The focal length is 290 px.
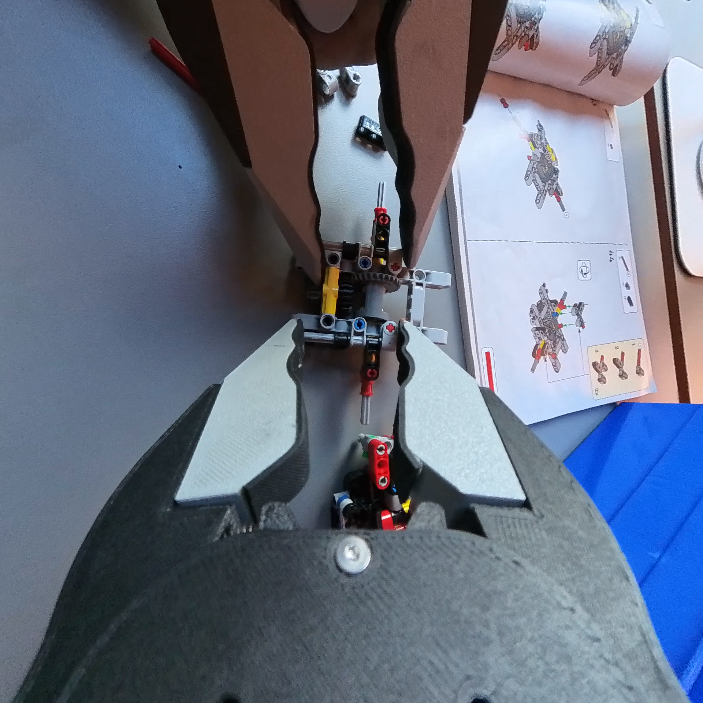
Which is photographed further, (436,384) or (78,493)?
(78,493)

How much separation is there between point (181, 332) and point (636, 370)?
1.139ft

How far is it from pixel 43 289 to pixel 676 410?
0.387 metres

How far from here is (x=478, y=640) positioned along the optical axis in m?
0.041

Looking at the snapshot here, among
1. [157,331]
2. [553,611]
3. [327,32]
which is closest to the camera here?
[553,611]

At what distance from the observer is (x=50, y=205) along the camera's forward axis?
0.128 meters

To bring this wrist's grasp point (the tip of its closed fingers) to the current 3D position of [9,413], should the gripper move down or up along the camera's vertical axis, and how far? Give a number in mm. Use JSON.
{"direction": "down", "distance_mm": 40}

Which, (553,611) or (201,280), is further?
(201,280)

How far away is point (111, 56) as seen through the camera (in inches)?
5.42

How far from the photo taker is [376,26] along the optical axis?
11.3 cm

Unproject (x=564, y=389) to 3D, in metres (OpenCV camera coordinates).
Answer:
(0.165, 0.030, 0.228)

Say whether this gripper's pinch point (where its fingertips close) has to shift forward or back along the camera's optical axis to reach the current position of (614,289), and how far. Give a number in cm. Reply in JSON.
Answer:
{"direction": "forward", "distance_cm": 10.0}

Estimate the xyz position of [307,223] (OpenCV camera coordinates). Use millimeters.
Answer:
(-19, -54, 124)

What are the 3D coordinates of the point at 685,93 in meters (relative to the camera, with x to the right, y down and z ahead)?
(0.346, -0.267, 0.305)

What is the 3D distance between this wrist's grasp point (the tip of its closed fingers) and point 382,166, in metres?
0.109

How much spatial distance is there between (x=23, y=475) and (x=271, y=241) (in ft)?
0.487

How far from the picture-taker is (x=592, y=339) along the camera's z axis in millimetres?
241

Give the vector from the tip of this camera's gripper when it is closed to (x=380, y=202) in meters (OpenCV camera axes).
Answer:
(0.017, -0.070, 0.014)

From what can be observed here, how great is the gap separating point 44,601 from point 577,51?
42.7cm

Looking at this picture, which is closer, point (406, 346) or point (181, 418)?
point (181, 418)

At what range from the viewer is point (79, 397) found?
0.423 ft

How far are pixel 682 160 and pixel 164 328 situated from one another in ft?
1.604

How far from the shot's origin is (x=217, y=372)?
14.8cm

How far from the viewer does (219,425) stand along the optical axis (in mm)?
79

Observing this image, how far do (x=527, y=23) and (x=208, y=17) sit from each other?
215mm

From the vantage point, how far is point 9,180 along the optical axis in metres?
0.124

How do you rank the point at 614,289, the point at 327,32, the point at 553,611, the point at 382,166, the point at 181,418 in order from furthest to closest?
the point at 614,289 → the point at 382,166 → the point at 327,32 → the point at 181,418 → the point at 553,611
